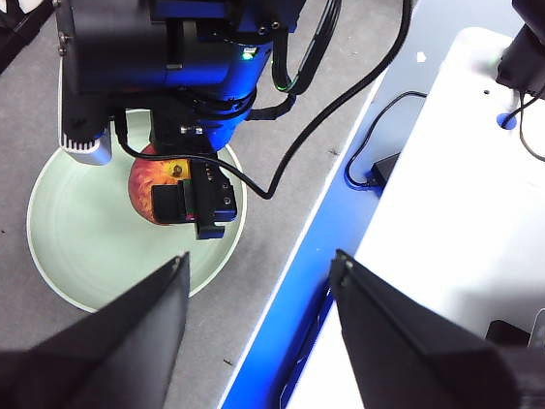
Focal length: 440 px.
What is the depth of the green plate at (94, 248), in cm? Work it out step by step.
Physical size ≈ 18.9 cm
Edge pixels: (28, 206), (225, 261)
Apparent size = √((225 - 28)² + (261 - 206)²) = 205 px
Depth = focal length × physical size / apparent size = 440 × 18.9 / 205 = 40.6 cm
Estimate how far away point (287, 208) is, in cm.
42.6
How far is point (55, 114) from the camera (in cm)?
47.3
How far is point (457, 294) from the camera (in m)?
0.387
